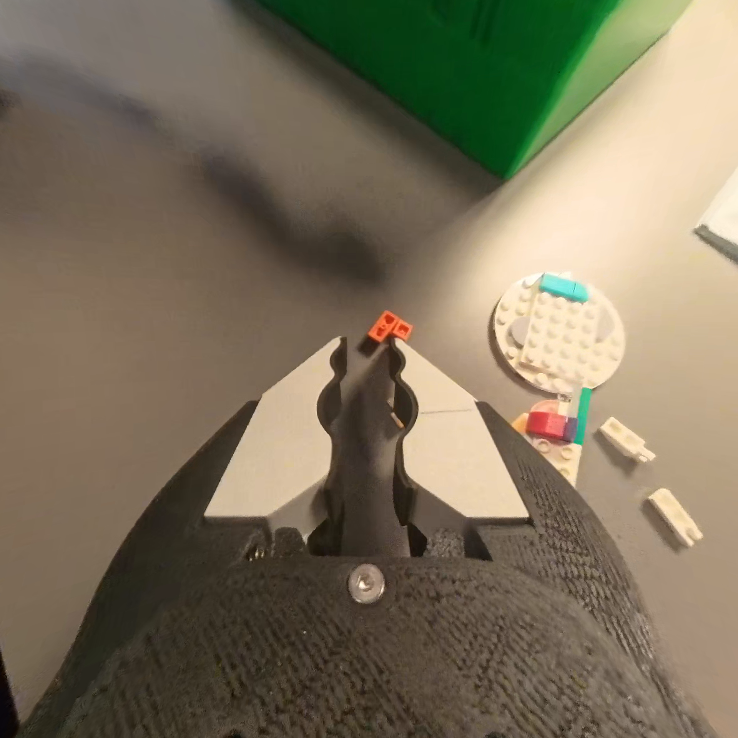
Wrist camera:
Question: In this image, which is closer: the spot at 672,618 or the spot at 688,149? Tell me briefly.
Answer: The spot at 672,618 is closest.

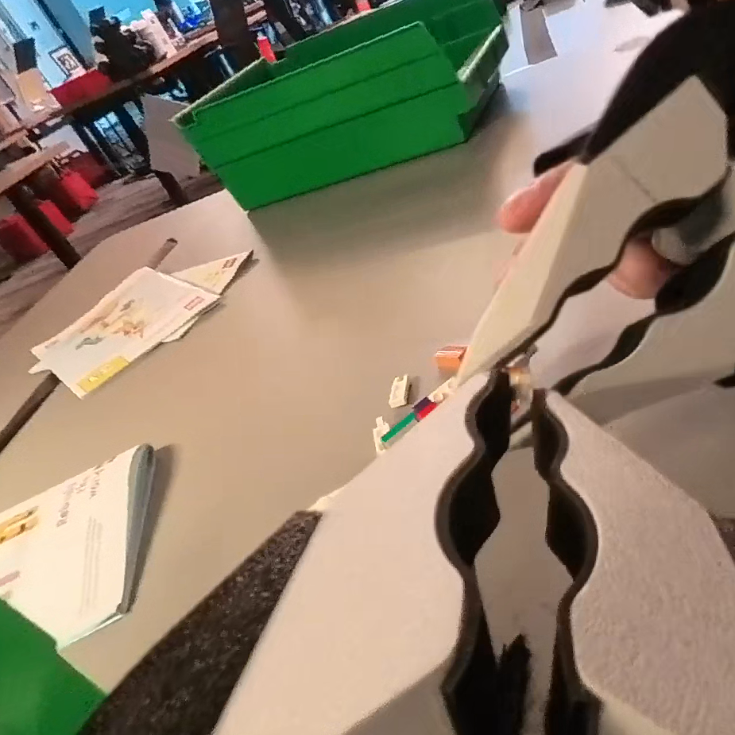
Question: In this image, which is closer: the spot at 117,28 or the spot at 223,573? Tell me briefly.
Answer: The spot at 223,573 is closest.

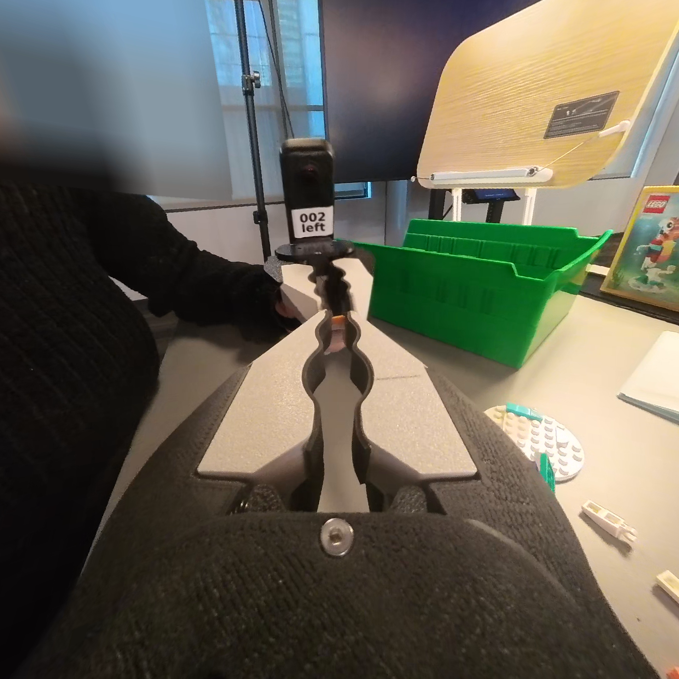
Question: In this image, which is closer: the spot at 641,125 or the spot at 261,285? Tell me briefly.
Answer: The spot at 261,285 is closest.

